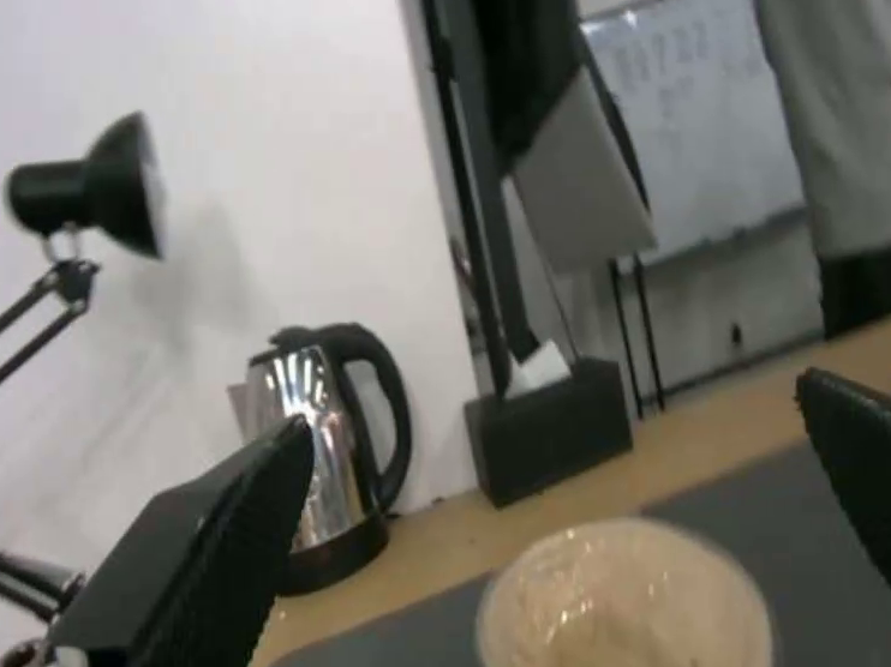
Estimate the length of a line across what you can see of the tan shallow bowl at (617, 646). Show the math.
True size ≈ 14.9 cm
Endpoints: (480, 654), (774, 638)
Size in pixels = √((774 − 480)² + (654 − 638)²) = 294 px
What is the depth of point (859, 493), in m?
0.101
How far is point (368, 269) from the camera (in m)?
0.819
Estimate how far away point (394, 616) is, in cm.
56.7
